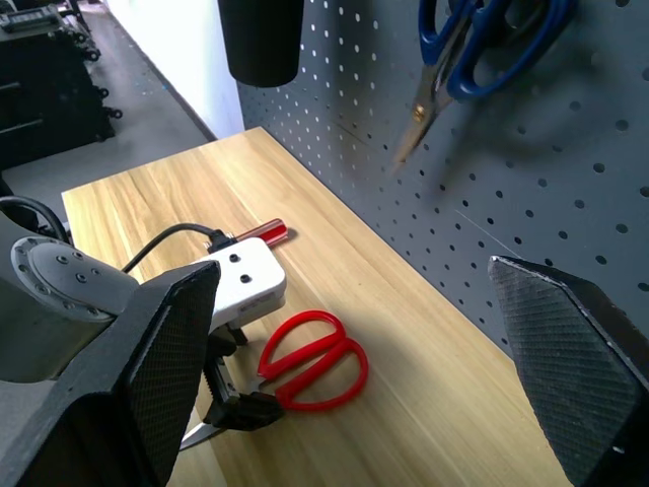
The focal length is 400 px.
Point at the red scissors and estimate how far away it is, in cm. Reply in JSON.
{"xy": [337, 344], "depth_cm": 33.6}
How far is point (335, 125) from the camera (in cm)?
44.3
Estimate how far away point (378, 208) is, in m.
0.43
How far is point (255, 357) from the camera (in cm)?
34.2
